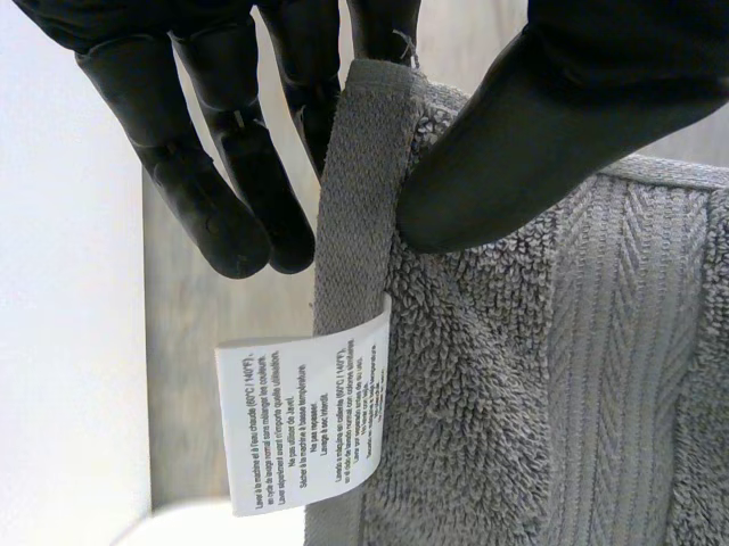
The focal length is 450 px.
**Is point (145, 272) out past 34 centimetres from the camera? Yes or no?**
Yes

**Is point (177, 323) nearer the camera than point (47, 497), or is it the reverse? Answer in a sentence.**
The nearer one is point (47, 497).

**depth of point (220, 507)
Tell me briefly.**
Somewhere near 59.3 centimetres.

**How far away from the viewer does point (107, 479) sit? Answer in a sentence.**
I'd estimate 51.6 centimetres.

**Report the depth value at point (264, 519). Answer in a sentence.**
It's about 54.2 centimetres away.

**Point (107, 520) — depth? Answer in a sentence.**
Point (107, 520) sits about 50.9 centimetres away.

